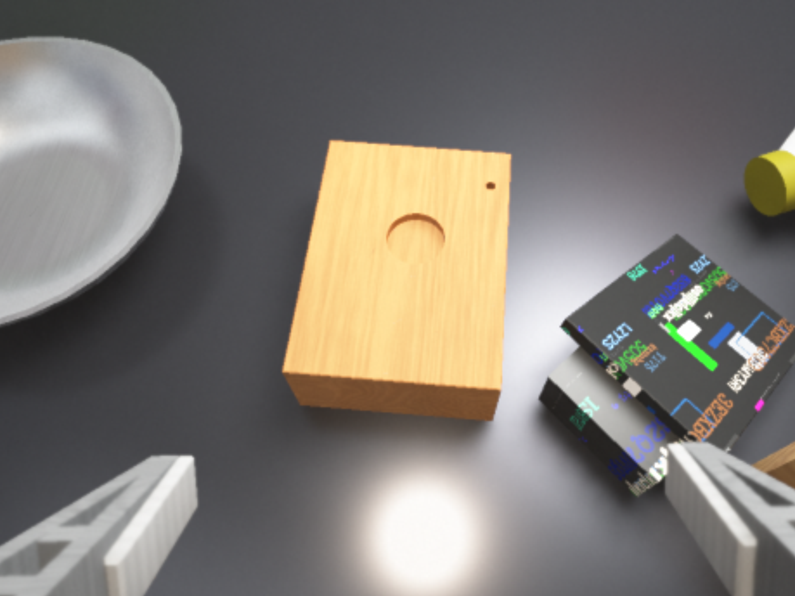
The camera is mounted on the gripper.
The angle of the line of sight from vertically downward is 26 deg.
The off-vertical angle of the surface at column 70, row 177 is 90 deg.
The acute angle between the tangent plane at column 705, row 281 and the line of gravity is 68 deg.
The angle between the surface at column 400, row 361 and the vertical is 90 deg.
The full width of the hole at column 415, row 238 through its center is 0.026 m.
